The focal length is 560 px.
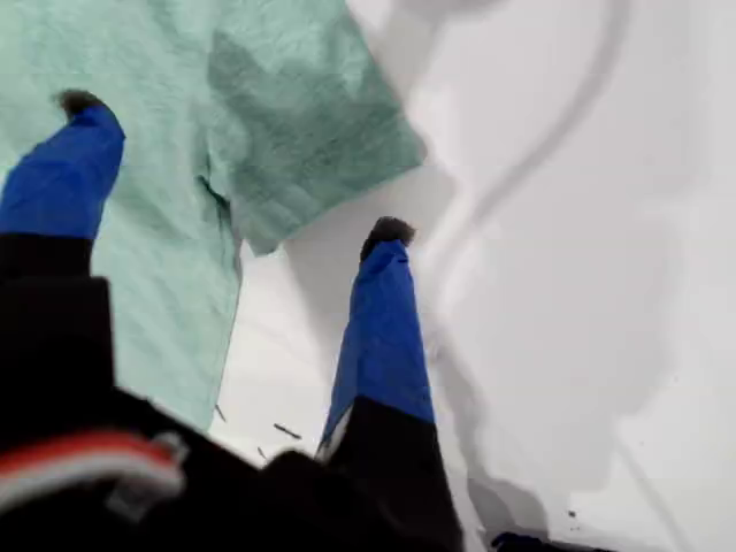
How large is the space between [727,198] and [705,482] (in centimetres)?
12.2

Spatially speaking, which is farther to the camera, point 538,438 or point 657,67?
point 538,438

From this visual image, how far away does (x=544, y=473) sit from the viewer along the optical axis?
0.848 feet

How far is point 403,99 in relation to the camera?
0.687ft

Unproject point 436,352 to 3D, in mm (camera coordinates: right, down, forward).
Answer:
(32, 34, 250)

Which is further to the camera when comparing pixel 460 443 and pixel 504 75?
pixel 460 443

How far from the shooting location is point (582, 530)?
265mm

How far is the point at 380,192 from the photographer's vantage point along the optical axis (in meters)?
0.23

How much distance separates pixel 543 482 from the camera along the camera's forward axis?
0.26m

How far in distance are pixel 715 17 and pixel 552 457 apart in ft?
0.59

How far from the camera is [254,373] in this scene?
0.29 meters

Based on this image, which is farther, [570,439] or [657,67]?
[570,439]

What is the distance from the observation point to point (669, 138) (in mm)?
190

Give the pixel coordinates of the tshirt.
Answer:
[276, 104]

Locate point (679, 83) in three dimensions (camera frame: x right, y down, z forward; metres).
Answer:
(0.101, -0.062, 0.183)

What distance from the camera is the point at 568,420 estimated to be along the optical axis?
0.24 m

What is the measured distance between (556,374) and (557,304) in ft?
0.11

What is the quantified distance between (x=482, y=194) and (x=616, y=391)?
0.10 m
